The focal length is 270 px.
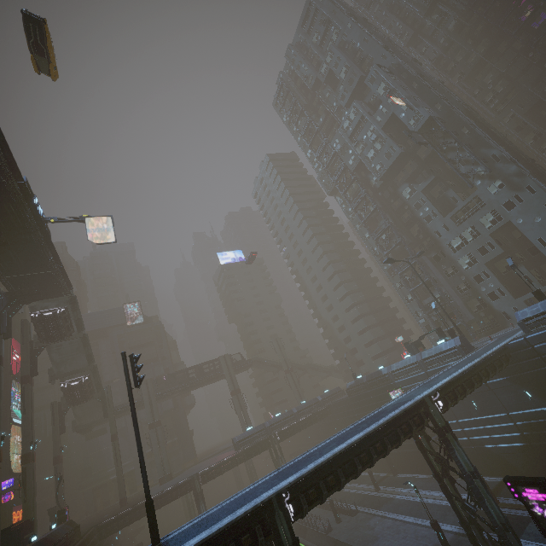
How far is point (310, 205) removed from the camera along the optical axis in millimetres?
78500

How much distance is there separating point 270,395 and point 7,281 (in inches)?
2609

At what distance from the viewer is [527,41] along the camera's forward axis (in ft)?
163

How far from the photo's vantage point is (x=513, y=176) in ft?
116

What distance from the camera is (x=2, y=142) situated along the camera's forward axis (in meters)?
19.7

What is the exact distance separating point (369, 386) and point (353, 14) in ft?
246

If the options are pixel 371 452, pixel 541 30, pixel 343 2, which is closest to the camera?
pixel 371 452

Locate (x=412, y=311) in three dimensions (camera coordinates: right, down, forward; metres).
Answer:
(25.96, 7.22, 50.81)

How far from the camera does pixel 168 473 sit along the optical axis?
48.3 m

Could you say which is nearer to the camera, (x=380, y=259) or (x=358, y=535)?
(x=358, y=535)

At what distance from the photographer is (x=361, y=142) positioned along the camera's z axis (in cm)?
5109

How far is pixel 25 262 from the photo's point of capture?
28.5 metres

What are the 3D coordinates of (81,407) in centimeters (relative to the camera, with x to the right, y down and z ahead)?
(-3332, 2338, 4750)

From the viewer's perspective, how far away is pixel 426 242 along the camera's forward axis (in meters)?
47.5

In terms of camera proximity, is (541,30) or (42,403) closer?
(541,30)

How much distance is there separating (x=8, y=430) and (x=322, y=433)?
177 feet

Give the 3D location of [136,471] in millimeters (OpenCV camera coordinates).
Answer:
(-28785, 41959, 57750)

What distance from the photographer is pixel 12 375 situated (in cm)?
4506

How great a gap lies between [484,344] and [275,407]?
5553cm

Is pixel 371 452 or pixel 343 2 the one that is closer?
pixel 371 452

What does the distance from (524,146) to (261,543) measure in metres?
73.1

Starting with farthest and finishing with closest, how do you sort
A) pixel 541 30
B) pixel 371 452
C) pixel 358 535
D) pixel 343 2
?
pixel 343 2
pixel 541 30
pixel 358 535
pixel 371 452

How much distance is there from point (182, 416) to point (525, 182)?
254 feet
